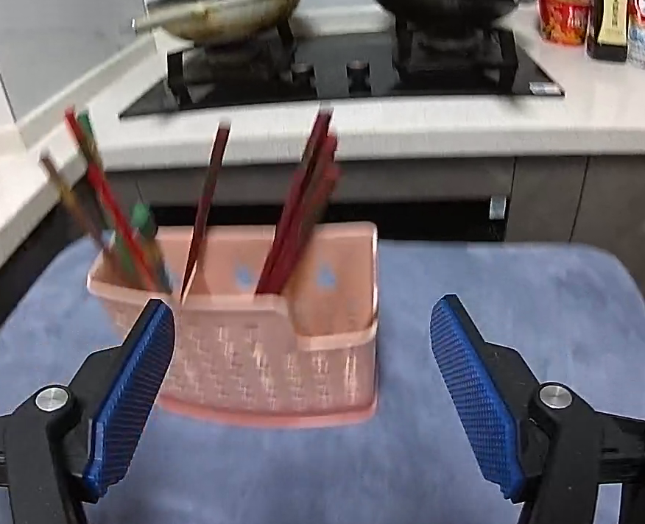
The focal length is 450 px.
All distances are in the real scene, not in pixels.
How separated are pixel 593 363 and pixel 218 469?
1.050 feet

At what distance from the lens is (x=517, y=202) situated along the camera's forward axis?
0.642m

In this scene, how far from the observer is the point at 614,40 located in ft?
2.260

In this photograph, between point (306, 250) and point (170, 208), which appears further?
point (170, 208)

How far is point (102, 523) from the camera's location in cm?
27.7

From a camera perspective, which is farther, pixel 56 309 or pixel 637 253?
pixel 637 253

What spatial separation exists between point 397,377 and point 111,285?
235mm

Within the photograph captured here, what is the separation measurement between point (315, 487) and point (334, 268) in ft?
0.528

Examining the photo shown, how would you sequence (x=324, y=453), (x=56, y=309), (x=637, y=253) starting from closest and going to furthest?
(x=324, y=453), (x=56, y=309), (x=637, y=253)

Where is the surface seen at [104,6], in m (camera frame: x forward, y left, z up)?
(0.848, 0.507, 0.576)

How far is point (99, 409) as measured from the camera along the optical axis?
0.078 m

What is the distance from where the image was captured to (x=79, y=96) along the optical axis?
799mm

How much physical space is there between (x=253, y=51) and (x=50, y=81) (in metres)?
0.413

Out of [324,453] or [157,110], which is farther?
[157,110]

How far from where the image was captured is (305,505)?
29.3cm

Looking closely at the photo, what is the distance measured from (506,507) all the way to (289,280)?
22.8 cm

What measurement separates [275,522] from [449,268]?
299 millimetres

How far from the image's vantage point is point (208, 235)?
30.4 cm

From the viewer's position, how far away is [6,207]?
532 millimetres

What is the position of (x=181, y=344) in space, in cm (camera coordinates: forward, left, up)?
(28.8, 9.1, -5.6)

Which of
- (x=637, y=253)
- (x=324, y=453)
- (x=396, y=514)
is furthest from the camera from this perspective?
(x=637, y=253)

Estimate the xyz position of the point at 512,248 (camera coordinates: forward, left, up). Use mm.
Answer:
(470, -207, 10)

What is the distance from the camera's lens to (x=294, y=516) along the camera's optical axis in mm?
287
